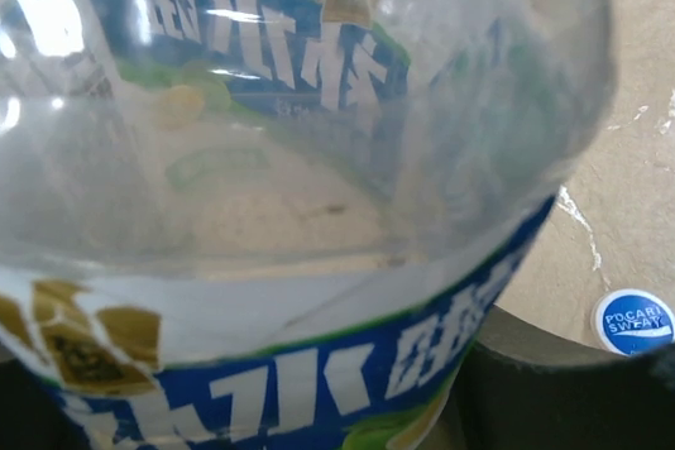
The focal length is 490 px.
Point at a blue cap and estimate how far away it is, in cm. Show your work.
Location: (633, 322)
Opposite edges: (597, 332), (669, 308)
Size in pixels = √((669 - 597)² + (332 - 308)²) = 76 px
Physical size ≈ 2.9 cm
Distance from the camera = focal length · physical size / size in pixels = 490 · 2.9 / 76 = 18.7 cm
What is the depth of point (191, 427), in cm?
6.1
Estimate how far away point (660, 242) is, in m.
0.215
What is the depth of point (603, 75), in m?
0.245
